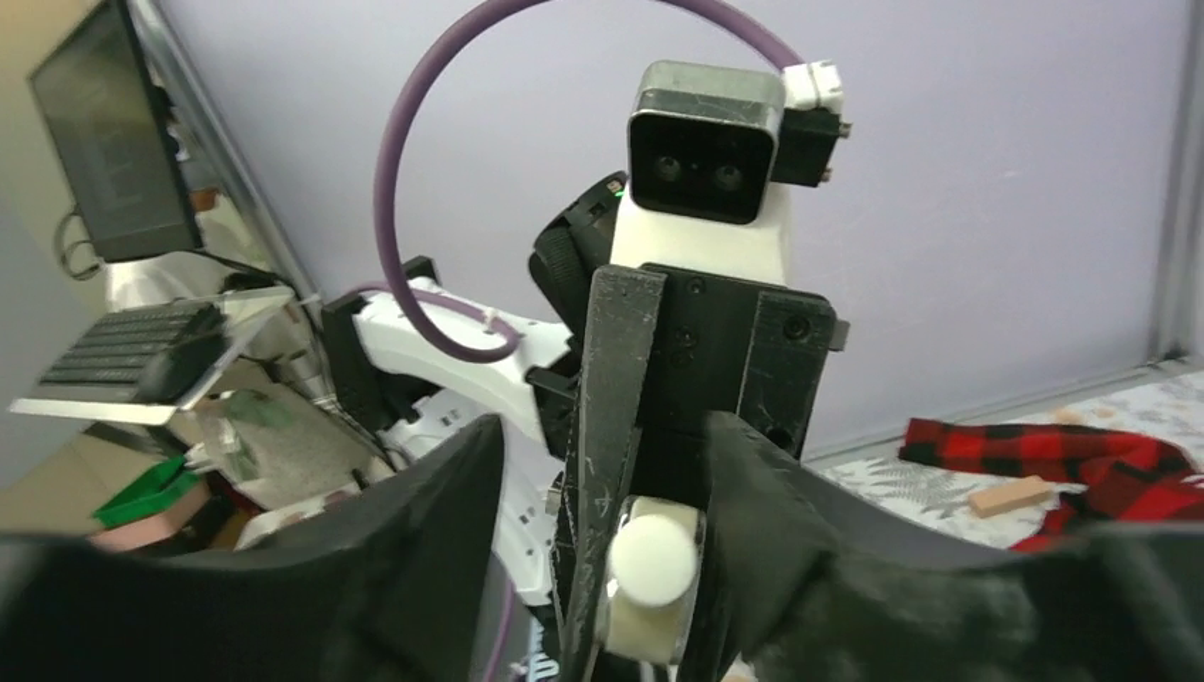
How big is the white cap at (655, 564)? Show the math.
Real size ~ 1.5 cm
Edges: (620, 529), (684, 592)
Size in the image = sqrt((684 - 620)**2 + (592 - 529)**2) = 90 px
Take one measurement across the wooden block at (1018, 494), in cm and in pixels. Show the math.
Real size ~ 8.3 cm
Edges: (971, 508), (1051, 485)
Size in the image = sqrt((1051 - 971)**2 + (508 - 485)**2) = 83 px
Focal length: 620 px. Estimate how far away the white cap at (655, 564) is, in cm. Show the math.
Depth = focal length * real size / size in the image = 620 * 1.5 / 90 = 10.3 cm
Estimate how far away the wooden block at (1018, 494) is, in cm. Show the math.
Depth = focal length * real size / size in the image = 620 * 8.3 / 83 = 62.0 cm
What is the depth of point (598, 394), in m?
0.175
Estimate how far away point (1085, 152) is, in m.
0.694
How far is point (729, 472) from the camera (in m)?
0.113
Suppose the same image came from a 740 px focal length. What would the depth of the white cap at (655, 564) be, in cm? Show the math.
Depth = focal length * real size / size in the image = 740 * 1.5 / 90 = 12.3 cm
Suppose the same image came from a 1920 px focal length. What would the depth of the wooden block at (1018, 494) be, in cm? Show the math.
Depth = focal length * real size / size in the image = 1920 * 8.3 / 83 = 192.0 cm
